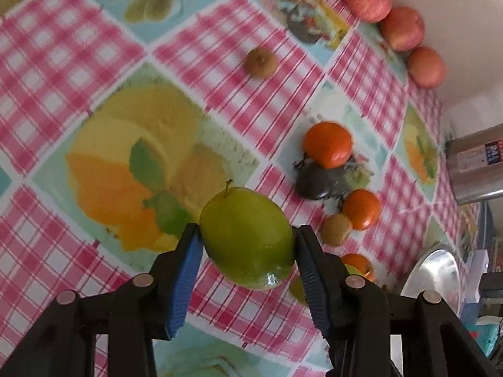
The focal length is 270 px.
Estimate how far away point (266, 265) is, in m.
0.104
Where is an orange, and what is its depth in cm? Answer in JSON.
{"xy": [326, 142], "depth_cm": 19.6}
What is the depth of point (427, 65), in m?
0.333
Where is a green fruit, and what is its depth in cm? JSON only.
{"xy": [246, 231], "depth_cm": 10.5}
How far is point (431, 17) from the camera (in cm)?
32.1
